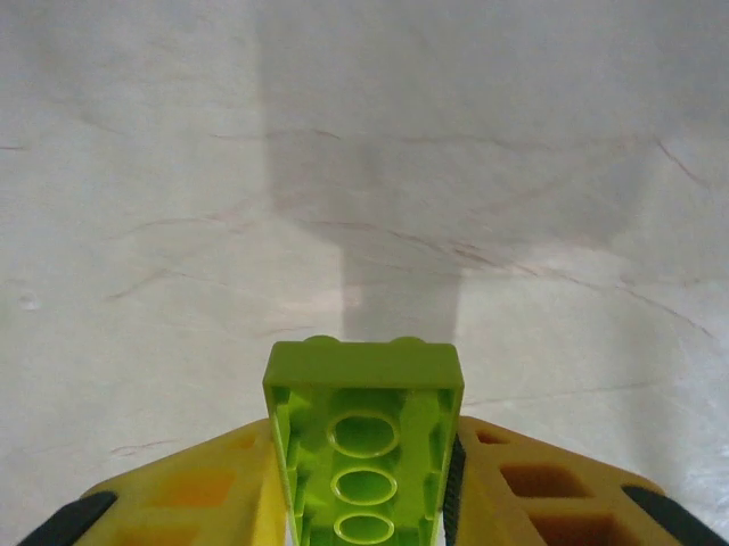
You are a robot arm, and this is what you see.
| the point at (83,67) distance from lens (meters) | 0.113 |
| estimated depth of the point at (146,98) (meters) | 0.114 |
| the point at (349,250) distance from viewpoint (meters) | 0.124 |
